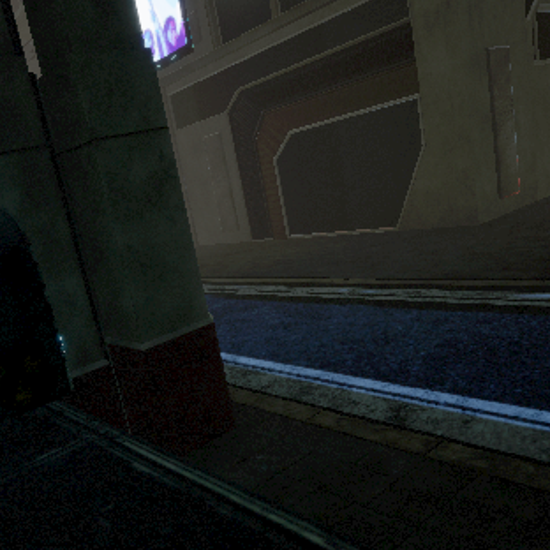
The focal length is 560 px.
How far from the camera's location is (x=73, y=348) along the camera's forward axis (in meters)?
4.31

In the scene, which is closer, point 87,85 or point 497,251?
point 87,85

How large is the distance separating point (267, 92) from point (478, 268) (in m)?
10.3

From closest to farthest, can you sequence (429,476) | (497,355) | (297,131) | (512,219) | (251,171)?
(429,476) → (497,355) → (512,219) → (297,131) → (251,171)

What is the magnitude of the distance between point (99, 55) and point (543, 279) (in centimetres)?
692

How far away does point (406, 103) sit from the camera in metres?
14.9

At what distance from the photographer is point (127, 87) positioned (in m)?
4.68

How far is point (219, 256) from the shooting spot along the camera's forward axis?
58.8 ft

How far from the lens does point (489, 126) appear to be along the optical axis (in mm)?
14502

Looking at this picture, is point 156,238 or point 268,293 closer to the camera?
point 156,238

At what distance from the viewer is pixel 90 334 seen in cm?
442

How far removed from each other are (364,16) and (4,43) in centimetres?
1275

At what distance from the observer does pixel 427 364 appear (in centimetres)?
637

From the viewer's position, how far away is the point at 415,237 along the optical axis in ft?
47.1

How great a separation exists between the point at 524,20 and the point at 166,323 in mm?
14228

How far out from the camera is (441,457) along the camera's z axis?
4.41 m

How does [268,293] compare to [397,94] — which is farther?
[397,94]

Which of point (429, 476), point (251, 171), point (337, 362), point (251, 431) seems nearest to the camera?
point (429, 476)

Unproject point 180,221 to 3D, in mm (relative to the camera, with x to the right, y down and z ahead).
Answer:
(-864, -473, 5036)

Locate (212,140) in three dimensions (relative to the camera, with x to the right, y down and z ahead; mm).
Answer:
(-2306, -4675, 20144)

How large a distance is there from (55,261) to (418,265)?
26.8 feet

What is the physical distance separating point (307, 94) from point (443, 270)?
27.9 ft

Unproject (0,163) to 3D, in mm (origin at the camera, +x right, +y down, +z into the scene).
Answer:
(-2003, -817, 3941)
